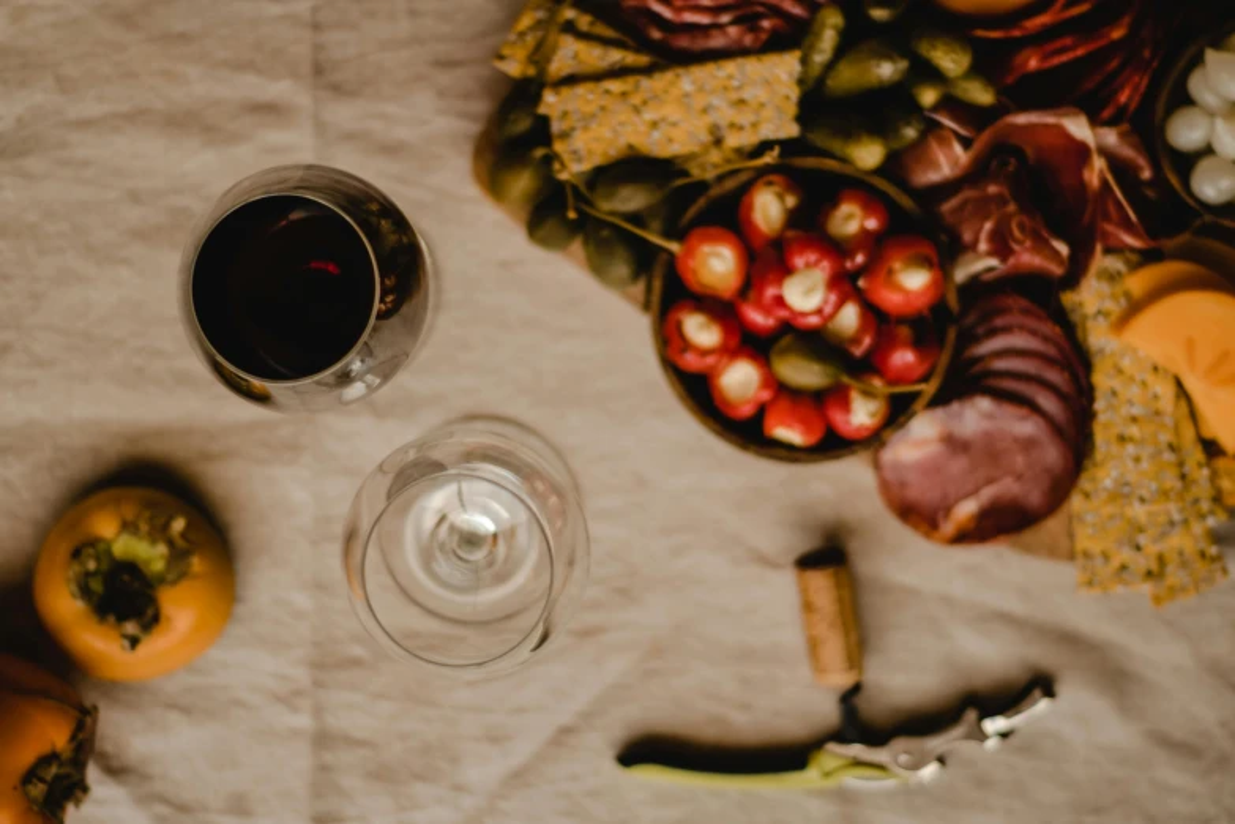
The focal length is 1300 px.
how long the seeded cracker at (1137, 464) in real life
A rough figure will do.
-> 5 inches
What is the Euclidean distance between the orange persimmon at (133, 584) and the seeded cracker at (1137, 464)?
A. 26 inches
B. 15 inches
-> B.
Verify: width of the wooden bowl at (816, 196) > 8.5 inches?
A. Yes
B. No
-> B.
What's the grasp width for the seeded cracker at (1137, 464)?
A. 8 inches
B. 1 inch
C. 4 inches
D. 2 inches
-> D.
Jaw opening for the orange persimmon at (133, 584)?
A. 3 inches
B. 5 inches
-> A.
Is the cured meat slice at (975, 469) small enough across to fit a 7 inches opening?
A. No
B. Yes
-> B.
